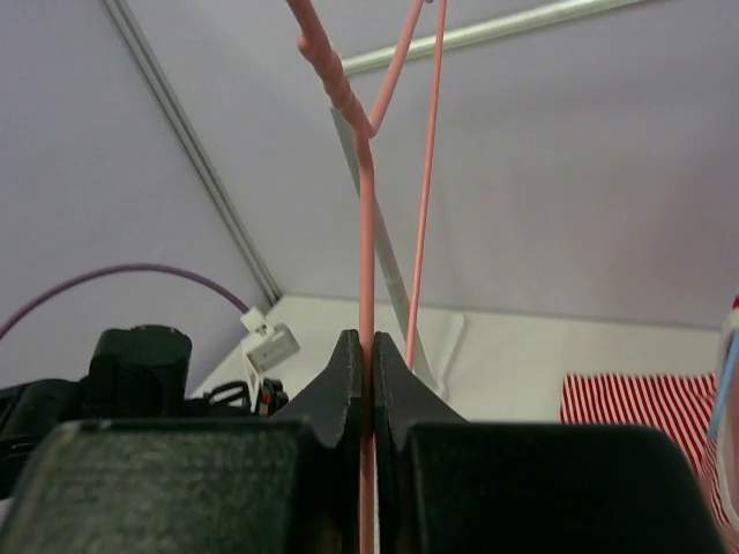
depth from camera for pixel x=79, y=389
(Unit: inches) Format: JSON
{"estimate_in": 14.7}
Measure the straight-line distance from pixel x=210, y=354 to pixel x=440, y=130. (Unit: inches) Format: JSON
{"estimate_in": 28.3}
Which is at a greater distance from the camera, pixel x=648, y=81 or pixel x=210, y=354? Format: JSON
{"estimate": "pixel x=210, y=354"}
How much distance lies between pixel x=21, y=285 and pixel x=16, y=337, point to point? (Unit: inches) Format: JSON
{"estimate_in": 3.3}
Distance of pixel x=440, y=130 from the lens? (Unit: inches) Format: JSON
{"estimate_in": 26.9}
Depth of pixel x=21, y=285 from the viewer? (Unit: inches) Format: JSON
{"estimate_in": 28.6}
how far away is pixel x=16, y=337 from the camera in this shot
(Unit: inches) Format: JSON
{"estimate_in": 28.6}
